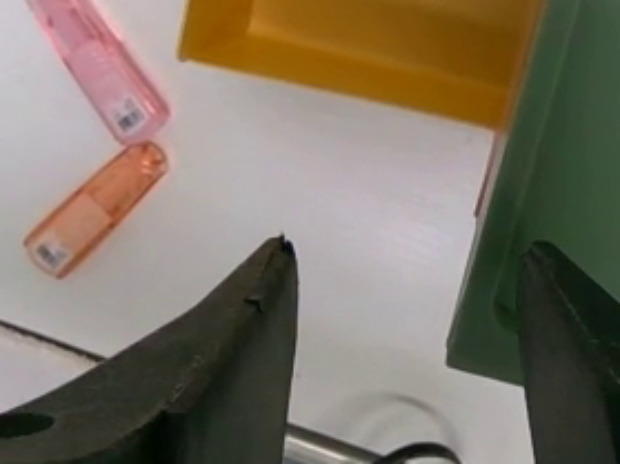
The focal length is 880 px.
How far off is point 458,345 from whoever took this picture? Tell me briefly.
Its depth is about 16.4 cm.
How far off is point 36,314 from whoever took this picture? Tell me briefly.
Its depth is about 46.3 cm.
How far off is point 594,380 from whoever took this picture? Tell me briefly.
Its depth is about 8.7 cm.
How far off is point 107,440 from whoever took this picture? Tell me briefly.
Its depth is about 7.2 cm.
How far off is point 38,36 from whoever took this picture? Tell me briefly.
Its depth is about 40.6 cm.
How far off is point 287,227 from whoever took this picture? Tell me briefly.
Its depth is about 41.1 cm.
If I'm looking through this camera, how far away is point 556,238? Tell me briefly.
Approximately 15.5 cm.
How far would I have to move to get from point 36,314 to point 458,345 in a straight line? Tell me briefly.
It's about 34.1 cm.
